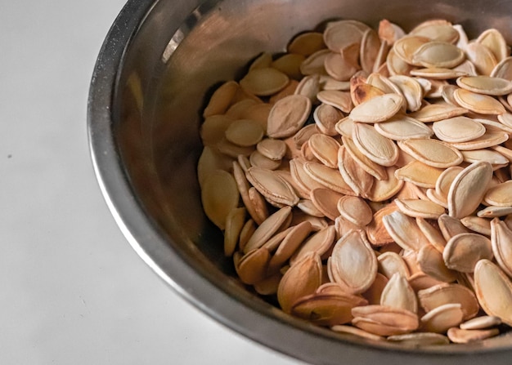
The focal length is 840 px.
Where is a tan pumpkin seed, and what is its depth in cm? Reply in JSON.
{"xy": [327, 308], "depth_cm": 21.7}
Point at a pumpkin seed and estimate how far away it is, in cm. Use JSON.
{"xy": [353, 262], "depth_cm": 23.0}
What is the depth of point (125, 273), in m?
0.24
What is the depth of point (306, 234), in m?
0.24
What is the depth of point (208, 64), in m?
0.28
